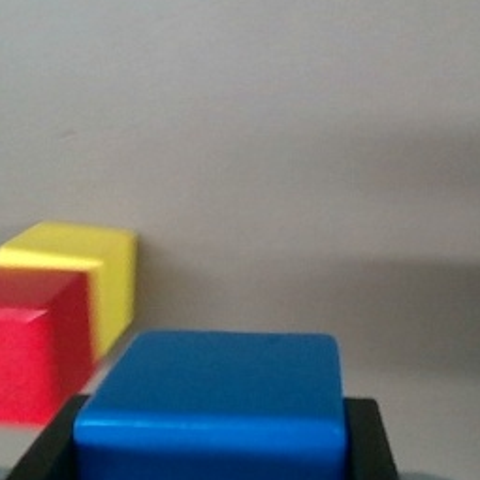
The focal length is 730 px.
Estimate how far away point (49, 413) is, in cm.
28.0
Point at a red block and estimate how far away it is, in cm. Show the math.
Position in the image: (8, 336)
Endpoints: (10, 270), (10, 422)
Size in the image = 422 − 270 = 152 px
True size ≈ 6.1 cm
Distance = focal length × true size ÷ size in the image = 730 × 6.1 ÷ 152 = 29.3 cm
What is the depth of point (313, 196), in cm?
34.4
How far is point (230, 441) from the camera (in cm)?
12.9
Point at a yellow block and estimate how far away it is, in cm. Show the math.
Position in the image: (70, 247)
Endpoints: (35, 225), (133, 311)
Size in the image = √((133 − 35)² + (311 − 225)²) = 130 px
True size ≈ 6.3 cm
Distance = focal length × true size ÷ size in the image = 730 × 6.3 ÷ 130 = 35.4 cm
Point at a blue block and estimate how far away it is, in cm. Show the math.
Position in the image: (208, 435)
Endpoints: (80, 475), (343, 475)
Size in the image = 343 − 80 = 263 px
True size ≈ 4.8 cm
Distance = focal length × true size ÷ size in the image = 730 × 4.8 ÷ 263 = 13.3 cm
